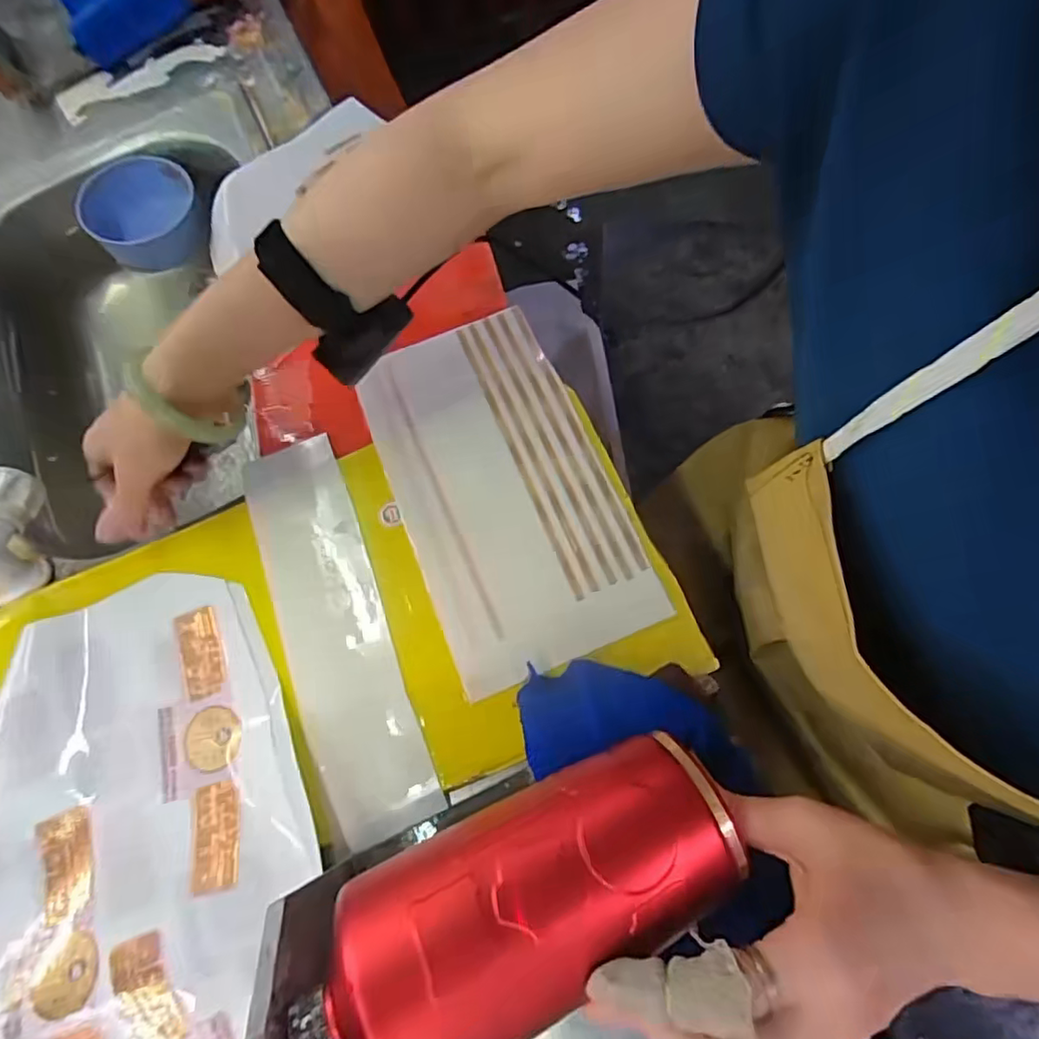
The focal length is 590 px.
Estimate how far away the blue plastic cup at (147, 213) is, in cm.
61.0
